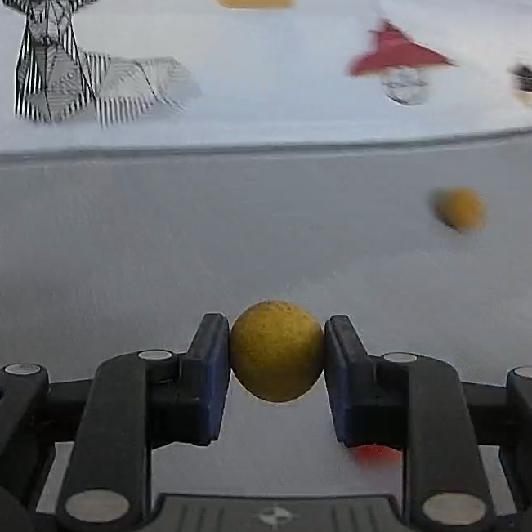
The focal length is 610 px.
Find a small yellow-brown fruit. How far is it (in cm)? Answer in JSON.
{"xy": [458, 206], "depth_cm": 37.5}
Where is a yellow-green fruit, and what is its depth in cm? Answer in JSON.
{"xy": [277, 342], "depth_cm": 12.3}
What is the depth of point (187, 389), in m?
0.10
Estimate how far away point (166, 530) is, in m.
0.06
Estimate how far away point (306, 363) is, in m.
0.12
